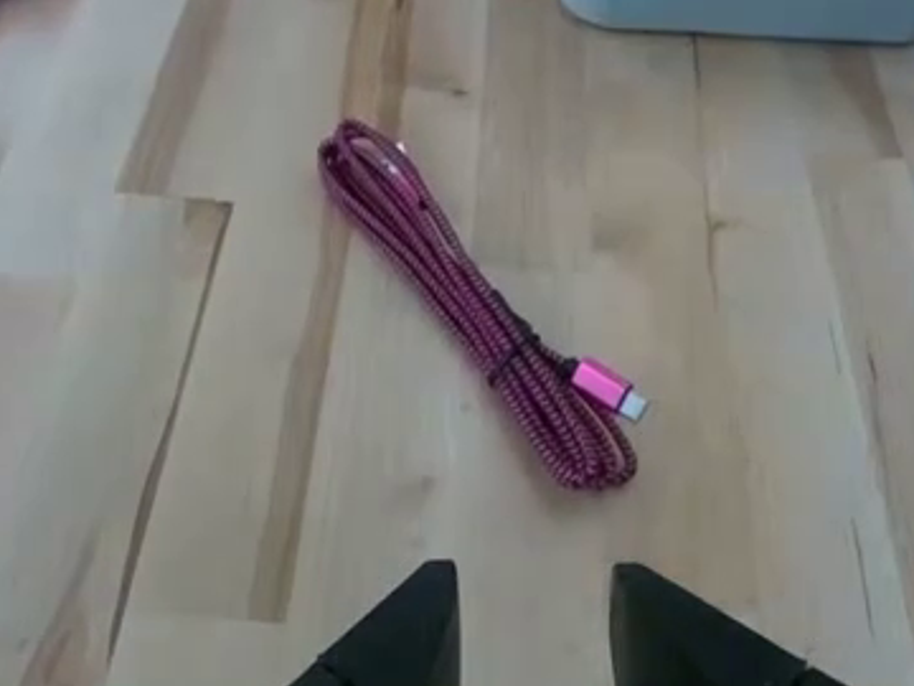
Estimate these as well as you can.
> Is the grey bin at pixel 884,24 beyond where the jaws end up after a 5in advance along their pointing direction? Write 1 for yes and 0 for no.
1
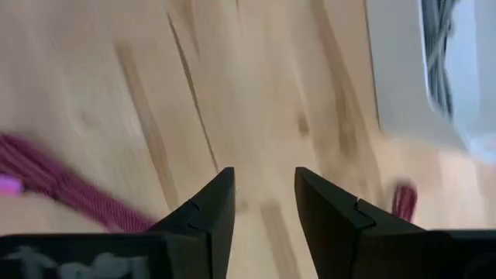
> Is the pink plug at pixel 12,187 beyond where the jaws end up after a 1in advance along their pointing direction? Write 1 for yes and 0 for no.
1
